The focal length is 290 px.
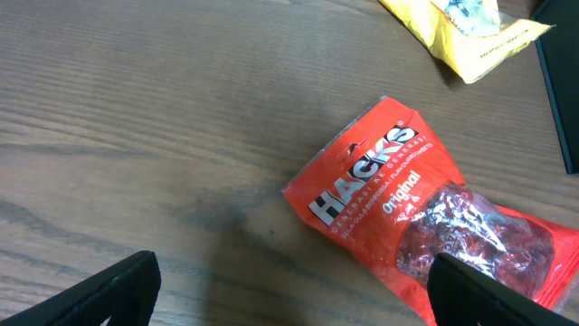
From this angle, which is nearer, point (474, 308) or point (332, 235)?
point (474, 308)

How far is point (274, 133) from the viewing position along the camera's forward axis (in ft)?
0.745

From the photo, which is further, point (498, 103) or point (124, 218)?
point (498, 103)

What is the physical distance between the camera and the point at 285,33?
0.270 m

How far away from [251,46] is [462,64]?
178 millimetres

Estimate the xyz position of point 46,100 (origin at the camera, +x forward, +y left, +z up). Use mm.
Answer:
(228, 192, 49)

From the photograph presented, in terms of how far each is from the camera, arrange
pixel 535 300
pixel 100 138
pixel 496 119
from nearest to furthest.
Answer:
pixel 535 300, pixel 100 138, pixel 496 119

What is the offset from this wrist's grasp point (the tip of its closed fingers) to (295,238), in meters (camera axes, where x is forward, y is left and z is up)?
(0.101, -0.003, -0.016)

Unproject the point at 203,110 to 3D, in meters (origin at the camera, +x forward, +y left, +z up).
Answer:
(0.232, 0.070, 0.041)

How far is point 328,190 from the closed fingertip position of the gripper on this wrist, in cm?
10.1

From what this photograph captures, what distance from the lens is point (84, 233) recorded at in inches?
7.47

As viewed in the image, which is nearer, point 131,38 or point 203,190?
point 203,190

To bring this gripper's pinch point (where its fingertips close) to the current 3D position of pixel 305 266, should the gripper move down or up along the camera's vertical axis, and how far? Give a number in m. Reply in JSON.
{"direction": "down", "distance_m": 0.033}

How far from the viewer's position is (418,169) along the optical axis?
0.178 metres

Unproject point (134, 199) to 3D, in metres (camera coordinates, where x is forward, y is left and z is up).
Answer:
(0.200, 0.108, -0.025)

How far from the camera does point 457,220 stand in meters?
0.165

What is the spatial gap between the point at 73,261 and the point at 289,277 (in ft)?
0.446

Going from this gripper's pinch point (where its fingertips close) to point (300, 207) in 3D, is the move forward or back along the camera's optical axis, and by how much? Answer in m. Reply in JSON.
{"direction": "forward", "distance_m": 0.098}

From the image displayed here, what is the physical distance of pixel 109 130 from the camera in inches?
8.67

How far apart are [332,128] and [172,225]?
5.37 inches

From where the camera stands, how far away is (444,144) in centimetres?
23.2

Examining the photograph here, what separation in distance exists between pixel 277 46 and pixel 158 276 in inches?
8.66

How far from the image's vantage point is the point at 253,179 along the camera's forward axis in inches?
8.31

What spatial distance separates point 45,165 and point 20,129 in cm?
3.9

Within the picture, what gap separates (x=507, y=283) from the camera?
15.8 cm

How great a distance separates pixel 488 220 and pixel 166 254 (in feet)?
0.638

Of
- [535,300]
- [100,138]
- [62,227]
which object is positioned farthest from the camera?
[100,138]
